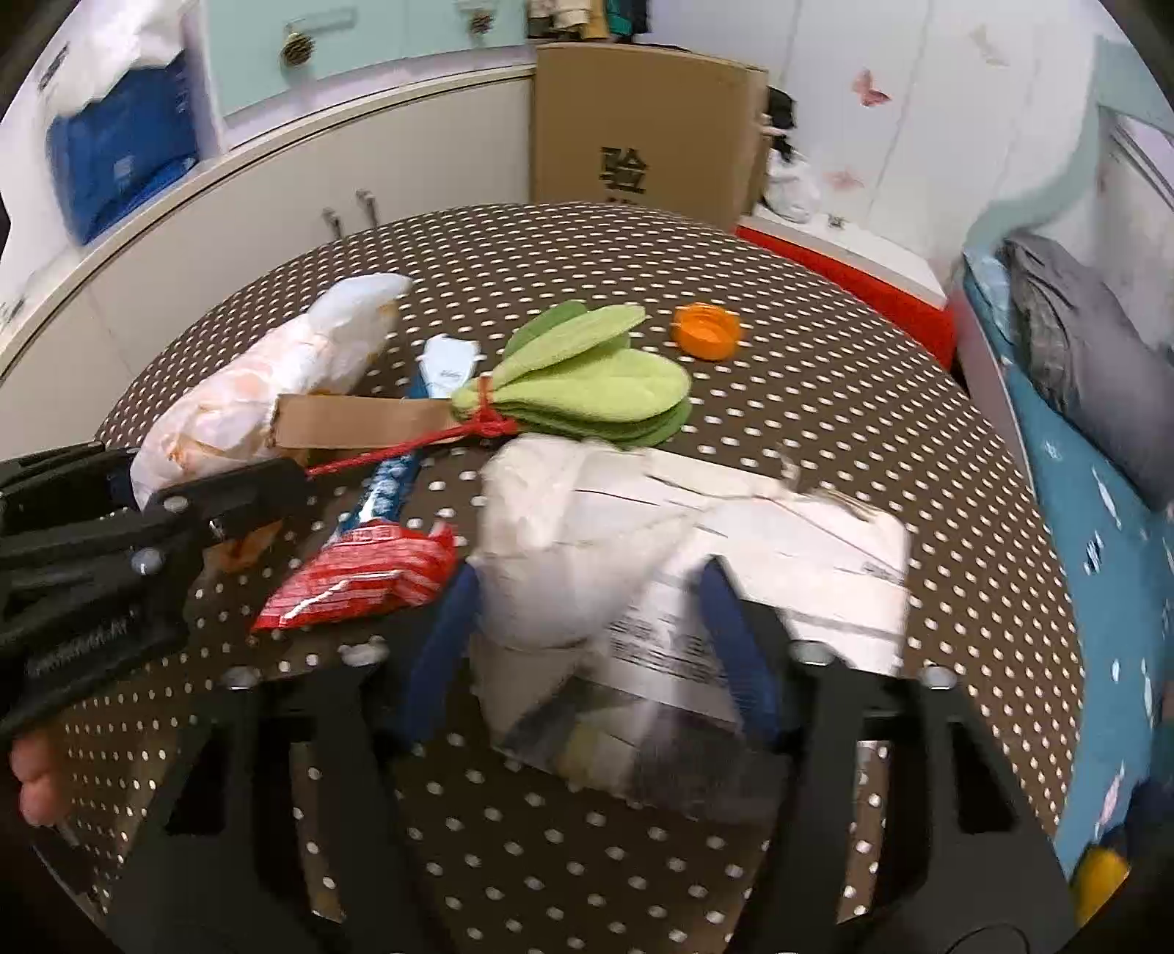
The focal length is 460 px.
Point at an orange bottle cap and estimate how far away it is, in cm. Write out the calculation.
Location: (706, 330)
Edge pixels: (670, 326), (740, 338)
Apparent size = √((740 - 670)² + (338 - 326)²) = 71 px
Actual size ≈ 3.2 cm
Depth = focal length × actual size / apparent size = 460 × 3.2 / 71 = 20.7 cm
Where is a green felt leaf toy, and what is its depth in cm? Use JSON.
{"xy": [602, 382], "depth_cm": 15.2}
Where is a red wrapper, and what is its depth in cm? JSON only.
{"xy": [360, 579], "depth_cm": 10.7}
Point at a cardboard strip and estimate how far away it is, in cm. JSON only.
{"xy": [360, 422], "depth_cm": 12.5}
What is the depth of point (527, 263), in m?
0.244
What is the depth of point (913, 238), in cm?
112.1
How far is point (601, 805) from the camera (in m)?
0.092
